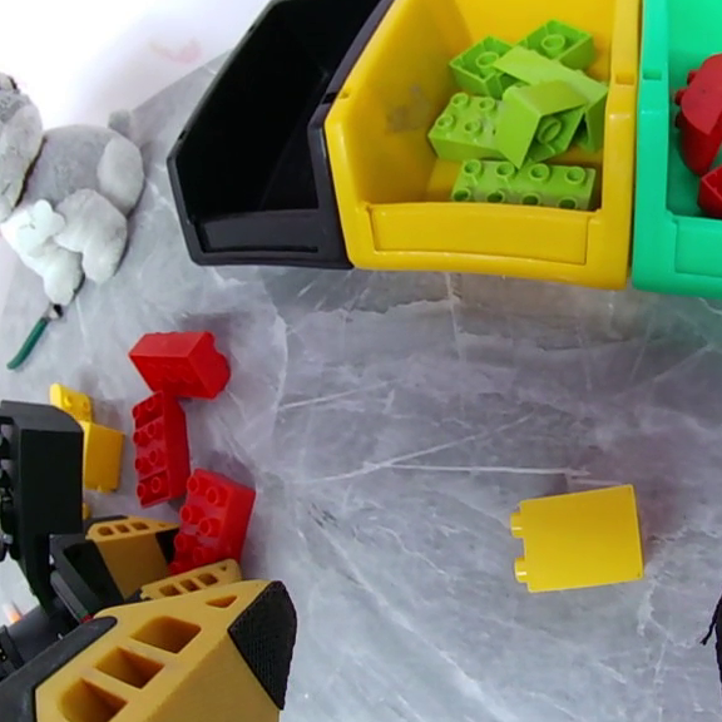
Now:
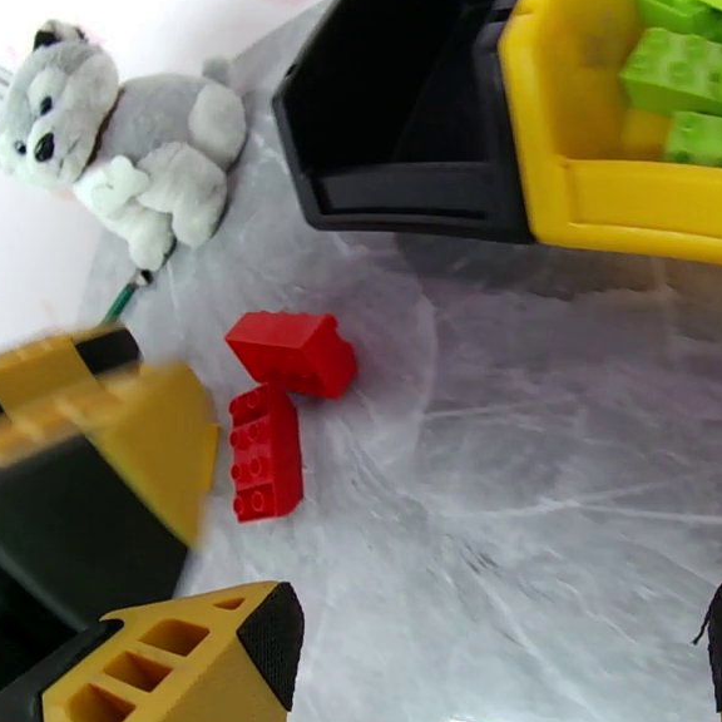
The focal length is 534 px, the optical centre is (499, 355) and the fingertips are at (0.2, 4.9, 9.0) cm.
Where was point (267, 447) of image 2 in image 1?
[162, 441]
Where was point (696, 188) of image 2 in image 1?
[459, 218]
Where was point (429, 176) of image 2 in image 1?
[278, 220]
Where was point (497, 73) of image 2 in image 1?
[323, 143]
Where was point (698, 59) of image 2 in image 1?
[486, 116]
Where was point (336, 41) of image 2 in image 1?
[217, 111]
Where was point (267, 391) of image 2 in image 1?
[161, 397]
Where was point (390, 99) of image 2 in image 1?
[258, 157]
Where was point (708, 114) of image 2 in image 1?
[488, 160]
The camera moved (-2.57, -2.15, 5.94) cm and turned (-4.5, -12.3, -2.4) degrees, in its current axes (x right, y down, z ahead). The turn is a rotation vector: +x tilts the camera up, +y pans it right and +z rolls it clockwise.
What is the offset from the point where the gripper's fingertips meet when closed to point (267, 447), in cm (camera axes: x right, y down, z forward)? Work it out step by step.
Same point in image 1: (162, 441)
Lens distortion: too large to triangulate
Estimated depth: about 22.2 cm
Right of the camera: about -10.5 cm
Down from the camera: about 4.1 cm
Offset = (right, down, depth) - fingertips = (-10.5, 4.1, 22.2) - (0.2, 4.9, 9.0) = (-10.7, -0.8, 13.2) cm
Between the fingers? no
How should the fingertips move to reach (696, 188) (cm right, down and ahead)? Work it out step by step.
Same point in image 1: (459, 218)
Lens distortion: too large to triangulate
Estimated depth: about 13.4 cm
Right of the camera: about 5.4 cm
Down from the camera: about -4.6 cm
Offset = (right, down, depth) - fingertips = (5.4, -4.6, 13.4) - (0.2, 4.9, 9.0) = (5.2, -9.5, 4.4) cm
Between the fingers? no
